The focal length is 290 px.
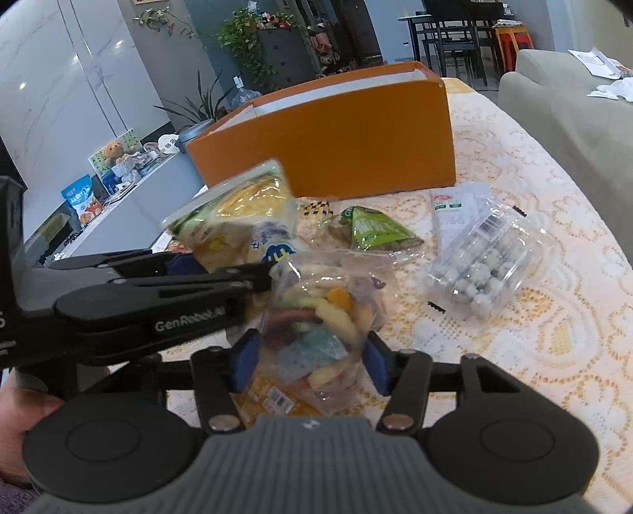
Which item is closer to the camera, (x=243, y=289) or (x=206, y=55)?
(x=243, y=289)

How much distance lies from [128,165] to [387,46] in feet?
14.667

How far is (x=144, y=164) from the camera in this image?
57.57 inches

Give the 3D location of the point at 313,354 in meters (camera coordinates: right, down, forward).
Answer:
(0.000, 0.038, 0.127)

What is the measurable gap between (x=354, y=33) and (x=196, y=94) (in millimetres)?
4363

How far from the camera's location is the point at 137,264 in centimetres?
16.7

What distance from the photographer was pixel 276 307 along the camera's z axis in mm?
133

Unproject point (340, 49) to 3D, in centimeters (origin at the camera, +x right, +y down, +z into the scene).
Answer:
(50.6, -409.6, 445.1)

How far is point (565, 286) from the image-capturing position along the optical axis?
0.158 metres

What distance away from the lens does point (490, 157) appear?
1.002 ft

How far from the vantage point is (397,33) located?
11.452ft

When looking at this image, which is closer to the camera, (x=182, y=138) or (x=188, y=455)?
(x=188, y=455)

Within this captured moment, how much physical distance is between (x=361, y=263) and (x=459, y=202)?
17.2cm

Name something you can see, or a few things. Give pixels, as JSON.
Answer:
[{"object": "clear dried-fruit bag", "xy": [325, 312]}]

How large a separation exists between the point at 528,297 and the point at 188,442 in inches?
8.43

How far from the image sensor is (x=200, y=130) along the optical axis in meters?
1.469

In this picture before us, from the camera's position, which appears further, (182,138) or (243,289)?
(182,138)

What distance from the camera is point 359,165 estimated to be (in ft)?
0.974
